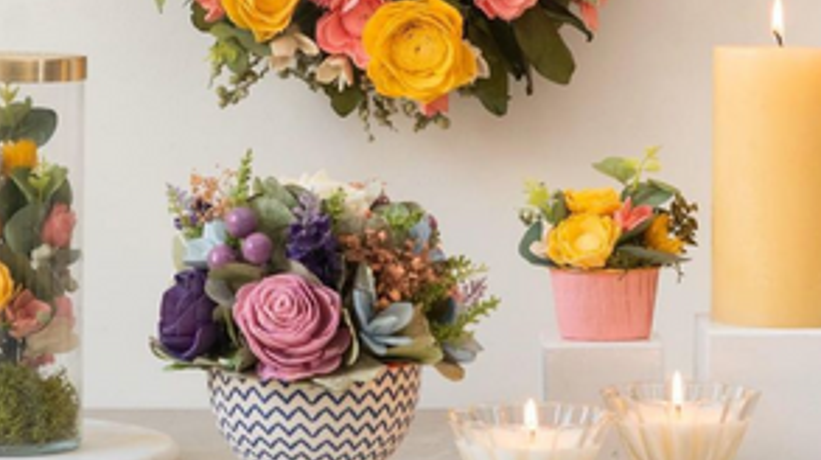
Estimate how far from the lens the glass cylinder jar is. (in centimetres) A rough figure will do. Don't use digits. one hundred eighty-two centimetres
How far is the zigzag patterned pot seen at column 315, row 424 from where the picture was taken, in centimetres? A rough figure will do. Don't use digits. one hundred sixty-nine centimetres
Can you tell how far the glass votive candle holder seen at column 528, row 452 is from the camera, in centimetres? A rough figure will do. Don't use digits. one hundred sixty-five centimetres
